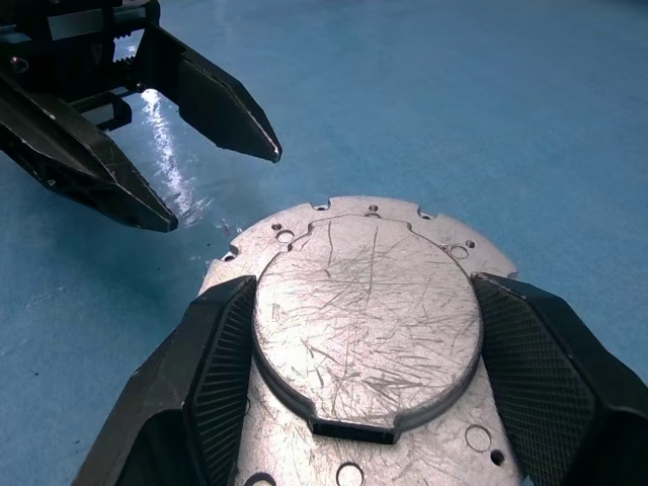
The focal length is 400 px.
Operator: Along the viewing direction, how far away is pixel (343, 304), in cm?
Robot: Close to 9.6cm.
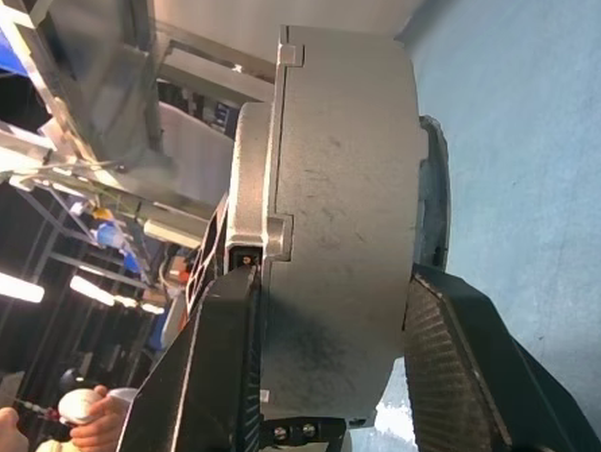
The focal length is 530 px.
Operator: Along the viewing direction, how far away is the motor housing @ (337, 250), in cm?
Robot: Close to 9.0cm.
